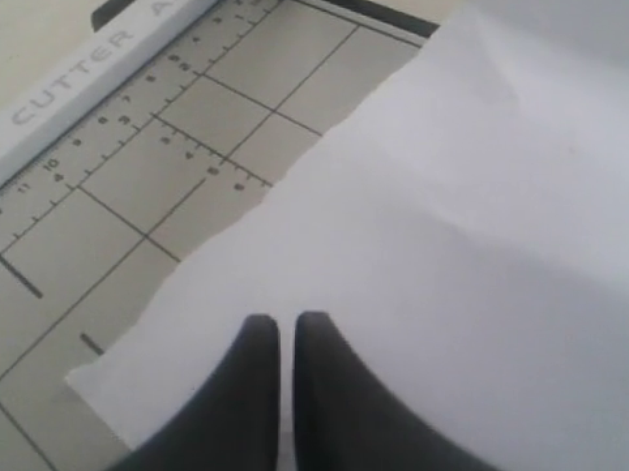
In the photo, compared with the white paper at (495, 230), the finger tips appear lower.
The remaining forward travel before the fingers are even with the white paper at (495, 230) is 2.6 cm.
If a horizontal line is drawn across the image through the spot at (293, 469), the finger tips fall above it.
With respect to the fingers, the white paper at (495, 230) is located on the right.
